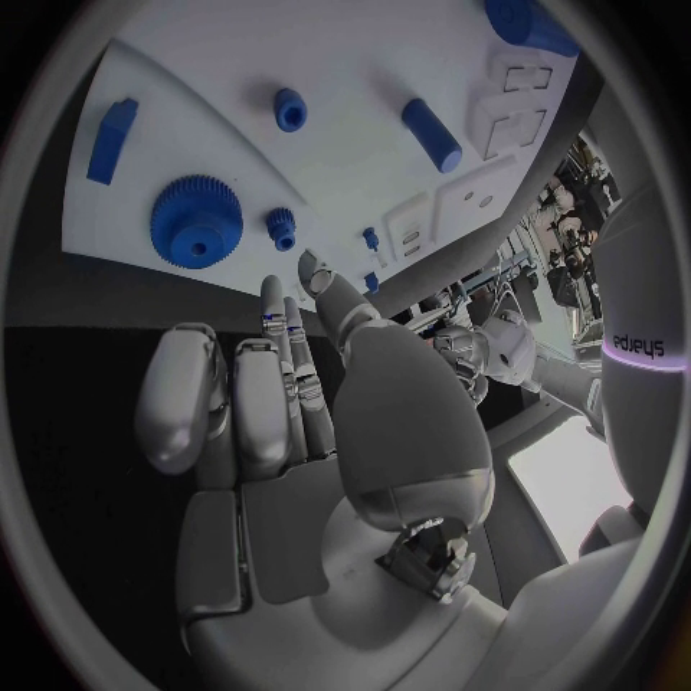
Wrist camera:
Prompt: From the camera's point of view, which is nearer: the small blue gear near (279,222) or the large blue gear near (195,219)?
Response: The large blue gear is nearer.

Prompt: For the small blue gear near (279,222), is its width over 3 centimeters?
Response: no

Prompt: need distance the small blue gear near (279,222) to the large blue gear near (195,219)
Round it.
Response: They're about 6 centimeters apart.

